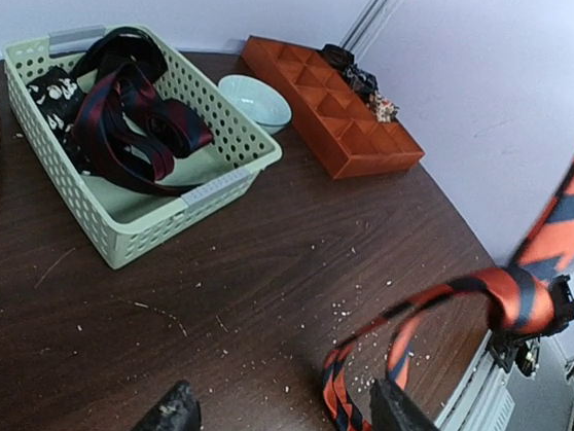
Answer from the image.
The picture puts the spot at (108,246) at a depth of 25.8 cm.
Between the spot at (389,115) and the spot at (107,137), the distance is 54.4 cm.
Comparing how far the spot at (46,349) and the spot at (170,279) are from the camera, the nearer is the spot at (46,349).
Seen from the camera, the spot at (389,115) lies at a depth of 66.4 cm.
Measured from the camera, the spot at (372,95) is 65.4 cm away.
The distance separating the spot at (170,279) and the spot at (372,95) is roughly 53.8 cm.
